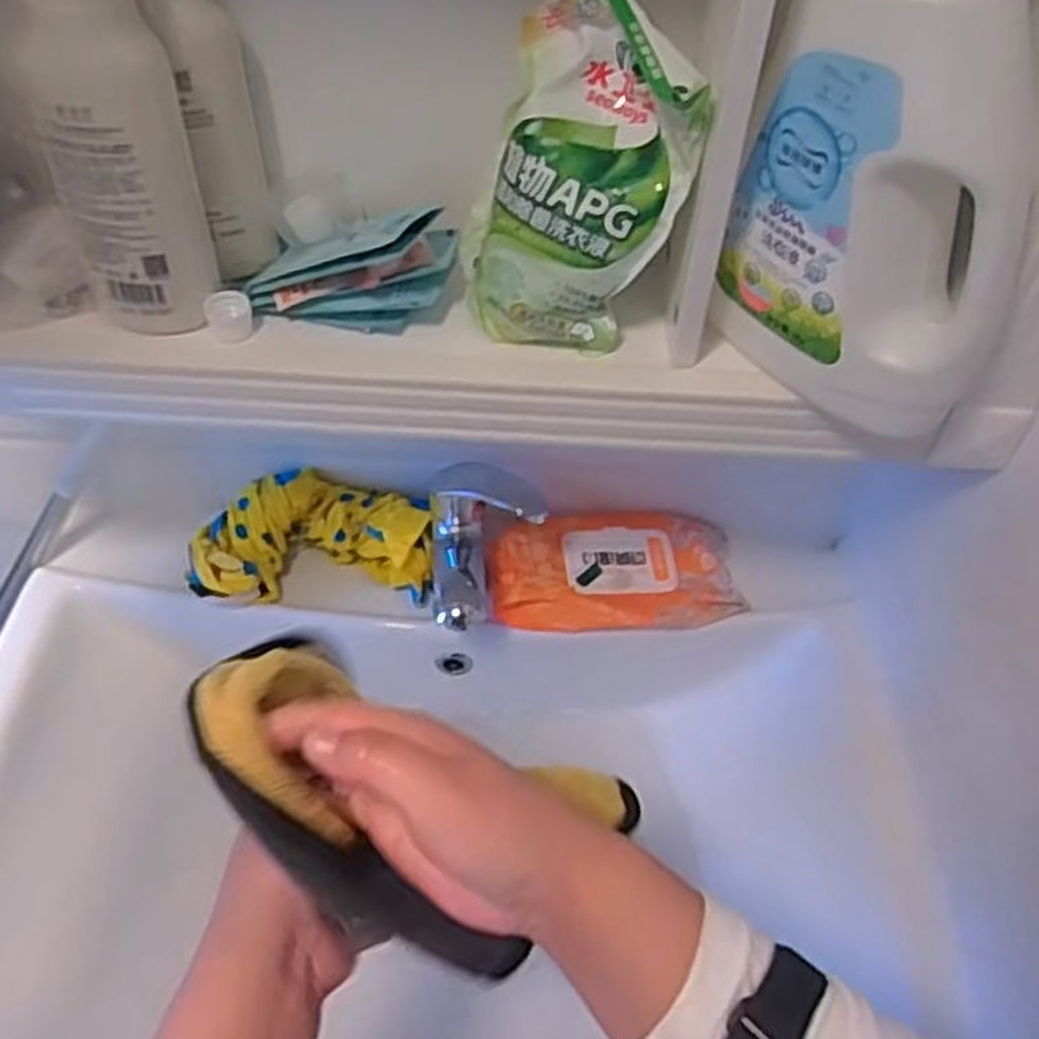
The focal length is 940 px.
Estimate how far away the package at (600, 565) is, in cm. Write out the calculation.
Edges: (487, 576), (729, 568)
True size ≈ 21.2 cm
Apparent size = sqrt((729 - 487)^2 + (576 - 568)^2) = 242 px
Distance = focal length * true size / apparent size = 940 * 21.2 / 242 = 82.3 cm
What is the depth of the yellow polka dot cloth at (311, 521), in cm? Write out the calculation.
Edges: (188, 545), (433, 545)
True size ≈ 20.8 cm
Apparent size = 433 - 188 = 245 px
Distance = focal length * true size / apparent size = 940 * 20.8 / 245 = 79.8 cm
